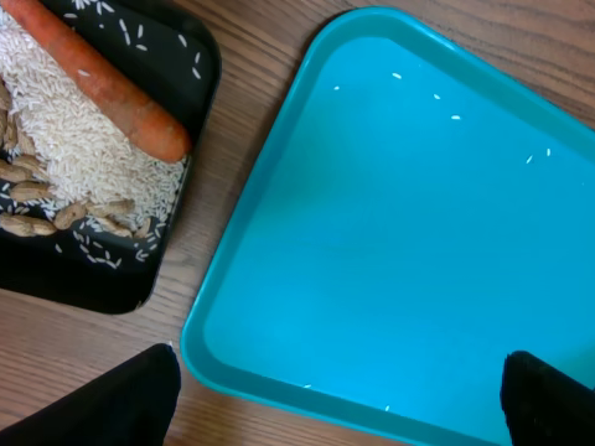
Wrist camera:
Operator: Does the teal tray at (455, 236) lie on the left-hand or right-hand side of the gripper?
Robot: right
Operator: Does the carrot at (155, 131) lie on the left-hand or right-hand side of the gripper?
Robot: left
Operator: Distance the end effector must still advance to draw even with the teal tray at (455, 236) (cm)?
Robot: 21.0 cm
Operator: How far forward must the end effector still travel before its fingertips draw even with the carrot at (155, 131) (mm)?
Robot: 158 mm
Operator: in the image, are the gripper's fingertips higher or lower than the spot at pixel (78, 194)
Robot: lower
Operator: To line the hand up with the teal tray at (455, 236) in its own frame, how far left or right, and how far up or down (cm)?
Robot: right 9.0 cm / down 7.5 cm
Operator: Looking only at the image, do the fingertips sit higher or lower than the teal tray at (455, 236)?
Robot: lower
